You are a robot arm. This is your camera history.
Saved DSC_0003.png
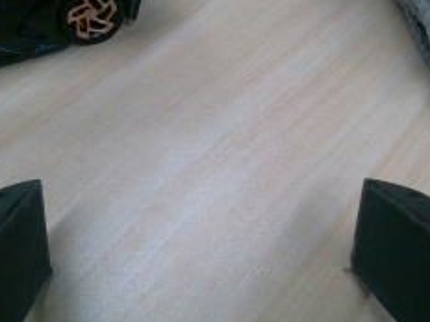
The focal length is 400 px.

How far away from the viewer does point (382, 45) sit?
Around 15.2 centimeters.
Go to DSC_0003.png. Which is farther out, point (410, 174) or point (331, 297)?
I think point (410, 174).
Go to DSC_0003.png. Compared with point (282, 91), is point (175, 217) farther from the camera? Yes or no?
no
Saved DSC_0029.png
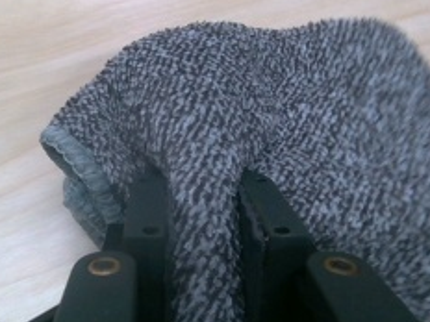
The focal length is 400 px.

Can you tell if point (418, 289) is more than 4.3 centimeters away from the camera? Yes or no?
yes
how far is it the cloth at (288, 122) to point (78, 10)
I get 10.1 centimeters.
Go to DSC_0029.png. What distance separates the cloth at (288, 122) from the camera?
It's 10.3 centimeters away.
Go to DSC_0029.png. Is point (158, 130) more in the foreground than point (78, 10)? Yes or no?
yes
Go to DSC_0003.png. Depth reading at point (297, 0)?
That's 16.1 centimeters.
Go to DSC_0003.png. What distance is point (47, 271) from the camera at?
Maybe 9.3 centimeters.
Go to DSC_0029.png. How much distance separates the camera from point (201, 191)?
Close to 8.3 centimeters.
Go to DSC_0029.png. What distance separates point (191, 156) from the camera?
I'd say 8.6 centimeters.
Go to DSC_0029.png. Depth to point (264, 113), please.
Approximately 10.1 centimeters.
